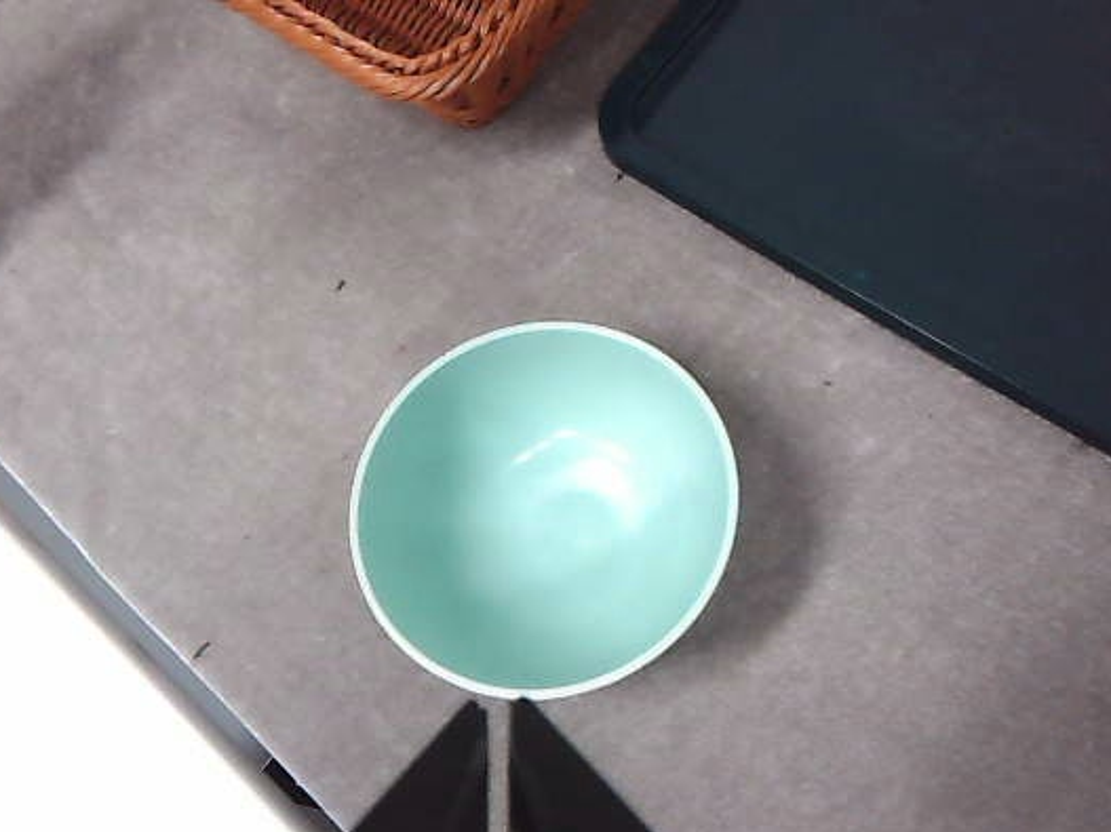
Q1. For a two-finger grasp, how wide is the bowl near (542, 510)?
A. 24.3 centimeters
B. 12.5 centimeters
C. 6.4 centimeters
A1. B

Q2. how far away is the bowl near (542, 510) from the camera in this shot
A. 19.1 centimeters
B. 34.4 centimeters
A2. B

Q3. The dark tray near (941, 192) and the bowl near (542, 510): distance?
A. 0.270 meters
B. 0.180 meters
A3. B

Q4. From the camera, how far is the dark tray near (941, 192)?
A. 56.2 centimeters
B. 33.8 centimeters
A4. B

